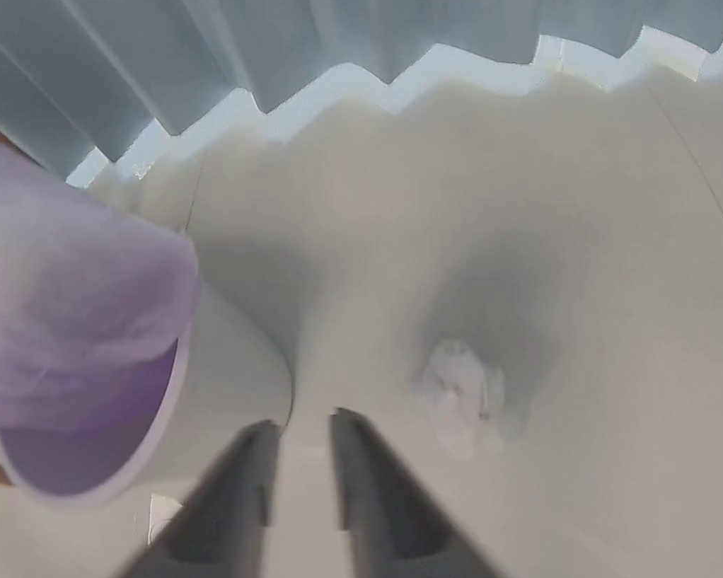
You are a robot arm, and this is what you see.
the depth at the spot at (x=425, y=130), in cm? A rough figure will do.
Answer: 53
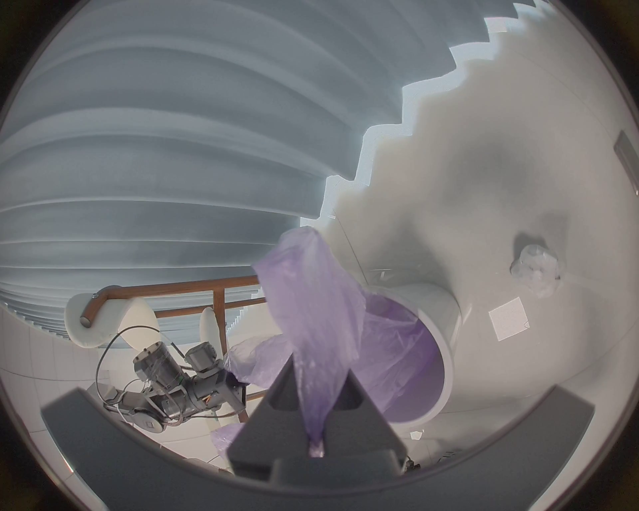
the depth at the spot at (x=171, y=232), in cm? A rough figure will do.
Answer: 44
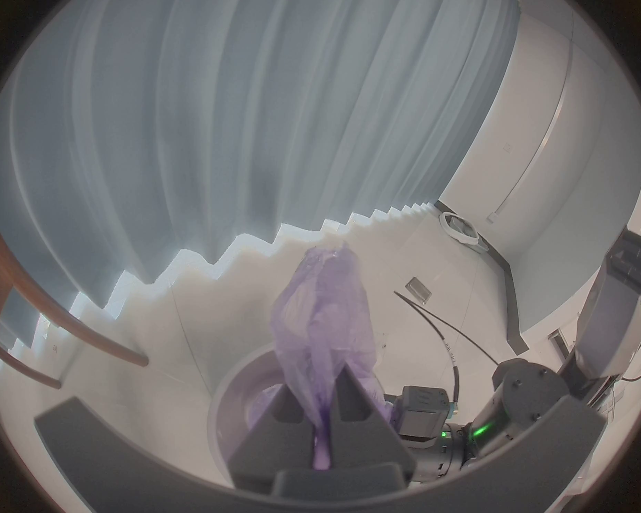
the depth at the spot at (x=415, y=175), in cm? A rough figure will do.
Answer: 99
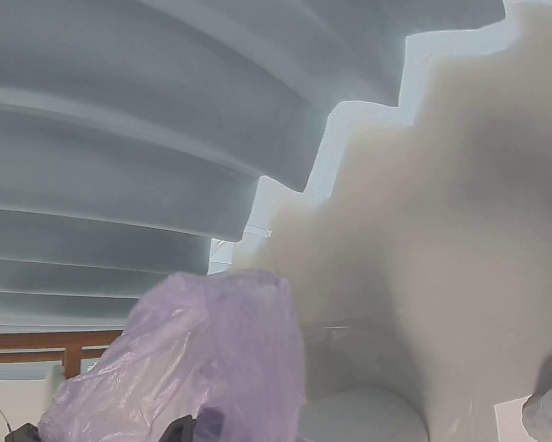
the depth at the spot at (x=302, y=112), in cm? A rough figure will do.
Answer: 46
